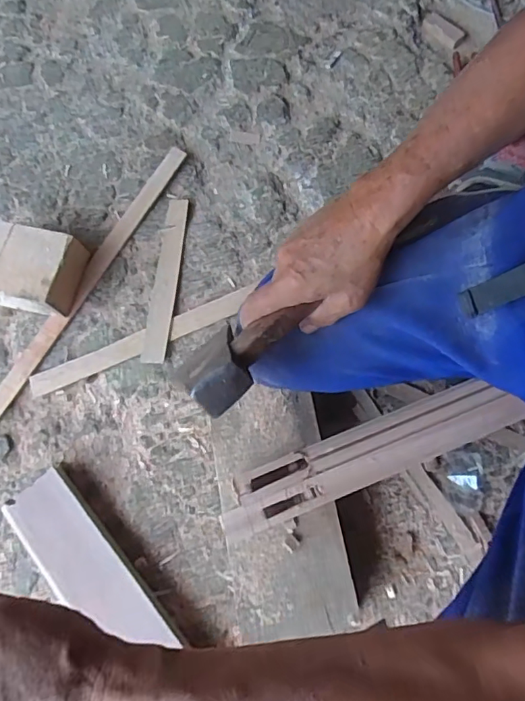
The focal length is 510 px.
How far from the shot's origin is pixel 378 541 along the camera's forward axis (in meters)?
0.604

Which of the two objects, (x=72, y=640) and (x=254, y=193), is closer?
(x=72, y=640)

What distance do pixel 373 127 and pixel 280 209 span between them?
0.205m

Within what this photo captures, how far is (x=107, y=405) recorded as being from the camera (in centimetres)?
66.4

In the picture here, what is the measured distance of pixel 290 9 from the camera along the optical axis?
0.803 meters

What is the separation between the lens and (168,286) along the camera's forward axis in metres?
0.684

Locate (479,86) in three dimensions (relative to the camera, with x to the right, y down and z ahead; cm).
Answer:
(16.2, -19.9, 34.6)

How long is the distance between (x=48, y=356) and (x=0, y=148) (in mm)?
330

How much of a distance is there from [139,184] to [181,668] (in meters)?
0.608

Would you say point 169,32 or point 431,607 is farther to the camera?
point 169,32

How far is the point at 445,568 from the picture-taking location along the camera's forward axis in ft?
1.944

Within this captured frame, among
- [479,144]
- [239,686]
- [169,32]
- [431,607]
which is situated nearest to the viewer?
[239,686]

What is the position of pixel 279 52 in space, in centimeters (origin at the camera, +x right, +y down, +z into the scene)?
(2.8, -49.3, 77.7)

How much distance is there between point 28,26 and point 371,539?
36.15 inches

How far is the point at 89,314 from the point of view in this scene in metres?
0.684

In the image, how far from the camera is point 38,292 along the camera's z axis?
2.057 ft

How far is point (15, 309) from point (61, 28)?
19.11 inches

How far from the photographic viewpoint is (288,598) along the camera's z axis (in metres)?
0.544

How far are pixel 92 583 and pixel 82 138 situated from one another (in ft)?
1.908

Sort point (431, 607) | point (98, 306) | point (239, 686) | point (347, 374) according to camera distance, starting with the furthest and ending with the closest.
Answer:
point (98, 306)
point (431, 607)
point (347, 374)
point (239, 686)

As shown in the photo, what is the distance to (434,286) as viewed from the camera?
424mm

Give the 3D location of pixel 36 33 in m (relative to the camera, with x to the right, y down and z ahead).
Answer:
(-0.366, -0.523, 0.798)
